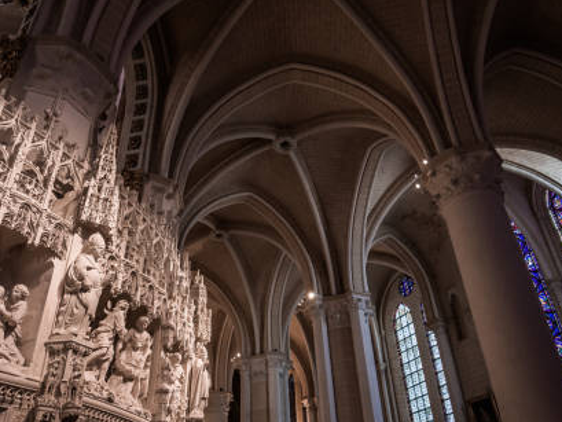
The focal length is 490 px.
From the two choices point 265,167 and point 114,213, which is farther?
point 265,167

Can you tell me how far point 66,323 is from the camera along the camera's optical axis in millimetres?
4281

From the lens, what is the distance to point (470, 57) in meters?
9.12

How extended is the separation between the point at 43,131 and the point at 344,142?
30.8 ft

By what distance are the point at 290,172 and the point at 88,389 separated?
9.78m

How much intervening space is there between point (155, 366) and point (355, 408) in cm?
738

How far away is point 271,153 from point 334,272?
371 centimetres

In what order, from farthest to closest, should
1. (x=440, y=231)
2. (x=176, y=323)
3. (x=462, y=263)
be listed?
(x=440, y=231) → (x=462, y=263) → (x=176, y=323)

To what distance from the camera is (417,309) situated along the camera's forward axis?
18717 mm

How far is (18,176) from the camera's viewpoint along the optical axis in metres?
4.30

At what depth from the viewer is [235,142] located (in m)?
12.9

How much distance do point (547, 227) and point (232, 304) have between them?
10.6m

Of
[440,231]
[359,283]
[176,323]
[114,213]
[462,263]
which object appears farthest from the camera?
[440,231]

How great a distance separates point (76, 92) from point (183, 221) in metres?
6.33

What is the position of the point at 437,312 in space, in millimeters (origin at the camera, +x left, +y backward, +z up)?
(-5314, -16331, -3448)

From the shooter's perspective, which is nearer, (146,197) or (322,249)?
(146,197)

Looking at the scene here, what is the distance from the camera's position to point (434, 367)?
17.0m

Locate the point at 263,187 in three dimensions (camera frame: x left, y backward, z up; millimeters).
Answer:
(503, -14133, 667)

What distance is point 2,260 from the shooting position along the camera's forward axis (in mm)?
4294

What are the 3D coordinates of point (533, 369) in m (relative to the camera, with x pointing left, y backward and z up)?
(-3.33, -6.29, -2.08)

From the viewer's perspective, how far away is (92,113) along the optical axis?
5845mm

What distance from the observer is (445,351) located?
1567cm

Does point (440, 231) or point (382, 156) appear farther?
point (440, 231)
